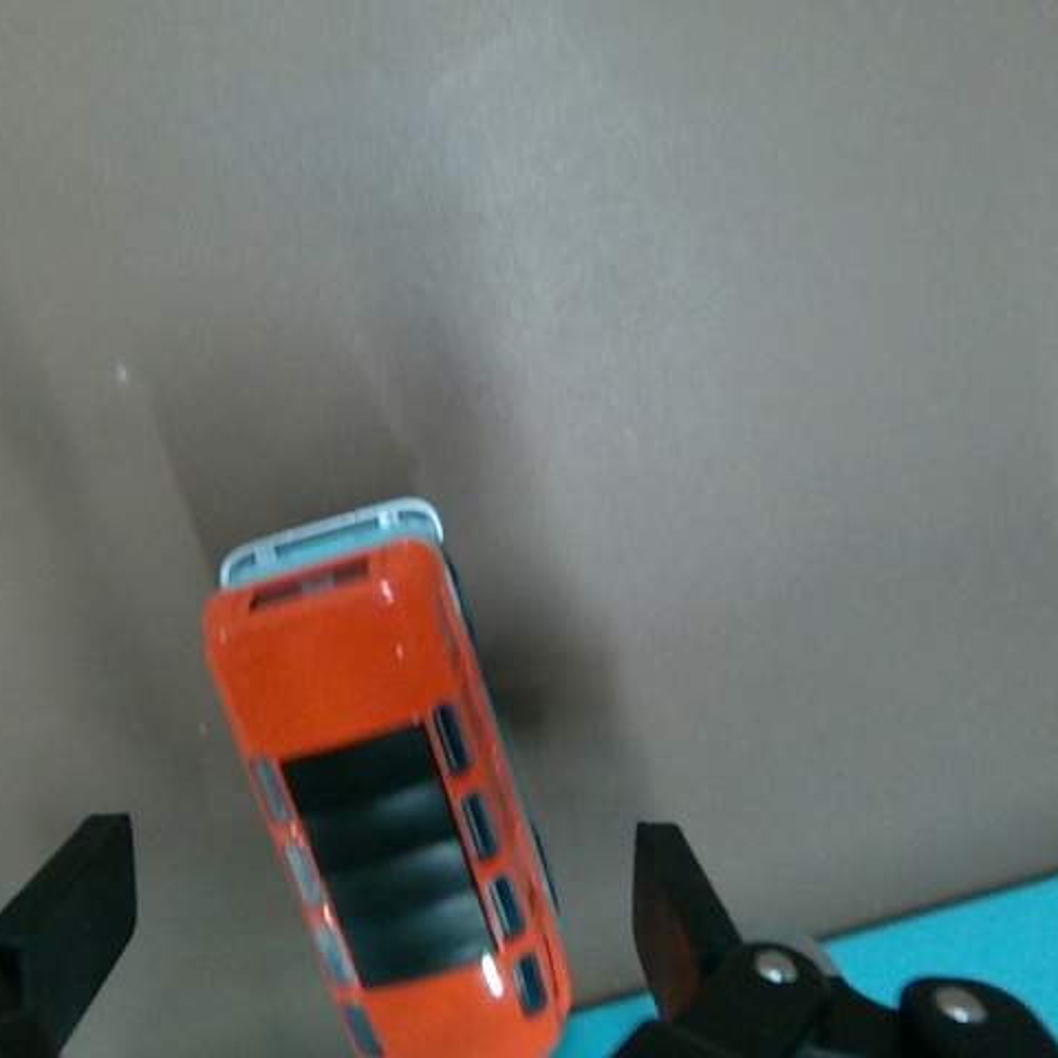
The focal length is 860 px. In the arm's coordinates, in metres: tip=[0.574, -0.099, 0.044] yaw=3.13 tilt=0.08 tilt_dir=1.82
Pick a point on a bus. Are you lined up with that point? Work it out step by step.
Bus: pixel (384, 796)
Going straight down, the gripper lands at: (392, 842)
Error right in the picture ≈ -0.001 m
Error up in the picture ≈ 0.014 m
Picture right, in the arm's axes = (cos(yaw), sin(yaw)) = (cos(3.13), sin(3.13)) = (-1.000, 0.012)
Picture up, in the arm's axes = (-sin(yaw), cos(yaw)) = (-0.012, -1.000)
Move = error right × picture right + error up × picture up = -0.001 × (-1.000, 0.012) + 0.014 × (-0.012, -1.000) = (0.001, -0.014) m
New position = tip + move = (0.574, -0.099) + (0.001, -0.014) = (0.575, -0.113) m
Length of the move = √(0.001² + (-0.014)²) = 0.014 m
Lined up (within 0.02 m)? 0.014 < 0.02, so yes
